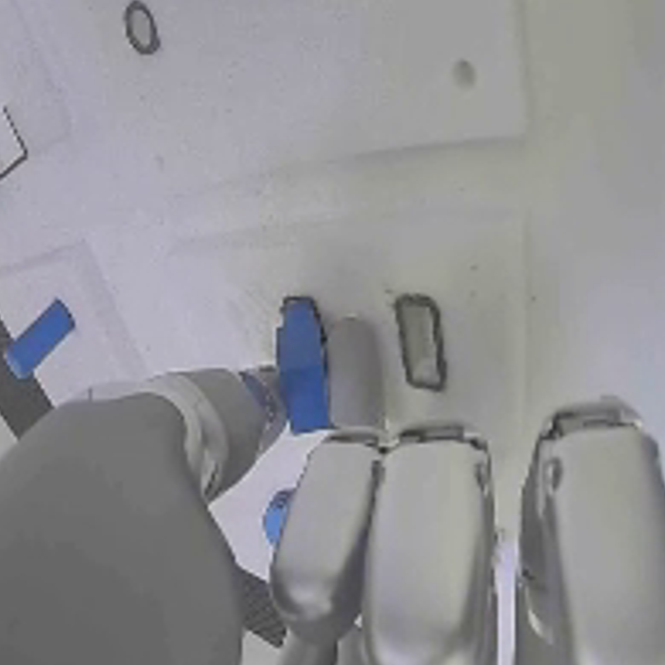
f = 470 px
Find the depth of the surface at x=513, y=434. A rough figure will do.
It's roughly 5 in from the lens.
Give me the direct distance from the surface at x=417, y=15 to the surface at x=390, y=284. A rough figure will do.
Roughly 2 in in a straight line.
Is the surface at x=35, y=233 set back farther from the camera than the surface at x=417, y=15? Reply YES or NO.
YES
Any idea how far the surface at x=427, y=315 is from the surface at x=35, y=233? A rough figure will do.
They're about 8 in apart.
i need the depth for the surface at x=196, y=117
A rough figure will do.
The camera is 5 in from the surface at x=196, y=117.
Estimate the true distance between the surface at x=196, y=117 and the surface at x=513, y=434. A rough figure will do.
I'd say 4 in.
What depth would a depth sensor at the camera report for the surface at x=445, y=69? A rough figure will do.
That's 3 in.
